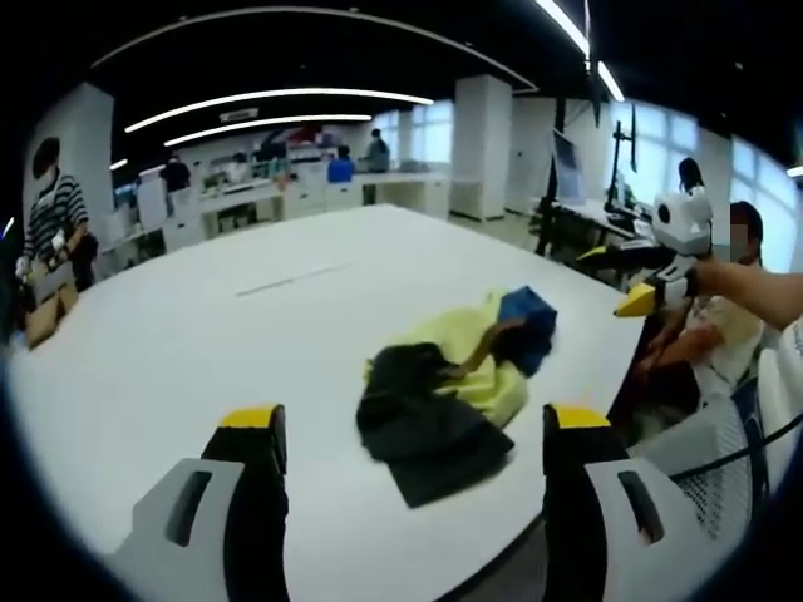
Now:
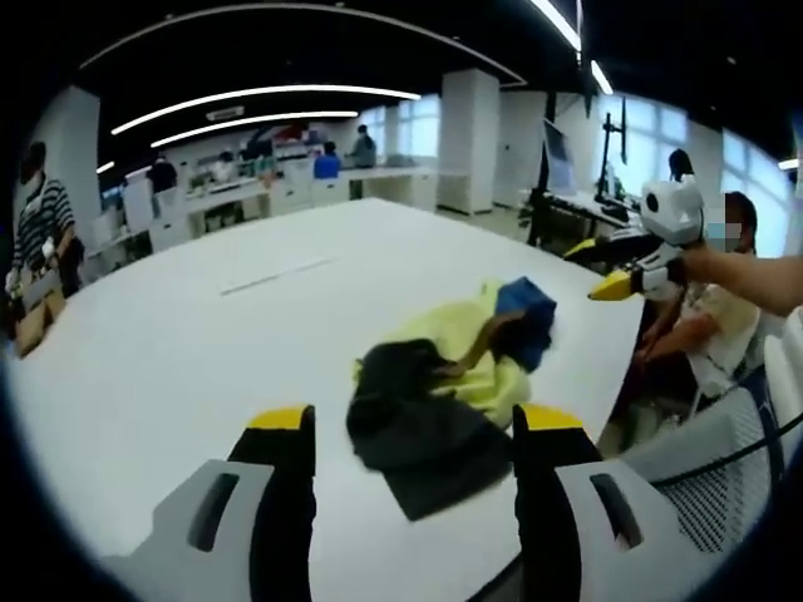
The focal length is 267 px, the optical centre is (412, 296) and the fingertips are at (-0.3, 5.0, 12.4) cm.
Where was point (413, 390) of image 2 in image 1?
[418, 389]
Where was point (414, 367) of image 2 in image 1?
[419, 368]
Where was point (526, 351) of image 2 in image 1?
[526, 357]
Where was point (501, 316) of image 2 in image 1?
[502, 323]
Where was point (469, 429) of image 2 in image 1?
[466, 427]
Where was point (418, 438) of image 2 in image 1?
[419, 433]
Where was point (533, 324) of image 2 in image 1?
[534, 331]
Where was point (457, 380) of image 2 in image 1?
[459, 381]
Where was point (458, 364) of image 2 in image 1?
[461, 366]
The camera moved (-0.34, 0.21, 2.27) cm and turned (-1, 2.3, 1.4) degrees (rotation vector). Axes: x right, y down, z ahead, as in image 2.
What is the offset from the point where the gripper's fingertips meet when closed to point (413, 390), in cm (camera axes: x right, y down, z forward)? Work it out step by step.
Match in image 1: (418, 389)
Lens distortion: small
Without the rotation = (418, 389) rotated by (1, -2.3, -1.4) degrees = (409, 384)
Parallax in y = 384 - 390 = -6 px, too small to triangulate
Depth: about 24.2 cm
Right of the camera: about 0.1 cm
Down from the camera: about 9.0 cm
Offset = (right, down, depth) - fingertips = (0.1, 9.0, 24.2) - (-0.3, 5.0, 12.4) = (0.4, 4.0, 11.8) cm
Between the fingers? no
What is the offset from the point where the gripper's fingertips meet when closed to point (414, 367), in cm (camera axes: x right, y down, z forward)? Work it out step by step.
Match in image 1: (419, 368)
Lens distortion: small
Without the rotation = (419, 368) rotated by (1, -2.3, -1.4) degrees = (410, 363)
Parallax in x = 410 - 414 = -4 px, too small to triangulate
Depth: about 25.5 cm
Right of the camera: about 0.2 cm
Down from the camera: about 7.0 cm
Offset = (right, down, depth) - fingertips = (0.2, 7.0, 25.5) - (-0.3, 5.0, 12.4) = (0.5, 2.0, 13.1) cm
Between the fingers? no
